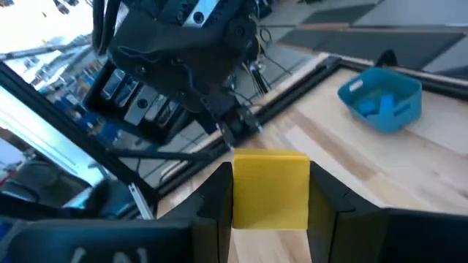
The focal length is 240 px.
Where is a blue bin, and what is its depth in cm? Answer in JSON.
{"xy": [380, 98], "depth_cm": 51.7}
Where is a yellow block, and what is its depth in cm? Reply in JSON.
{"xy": [270, 185], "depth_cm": 9.0}
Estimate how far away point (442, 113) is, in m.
0.422
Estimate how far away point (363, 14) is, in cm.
329.9
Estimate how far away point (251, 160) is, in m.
0.090
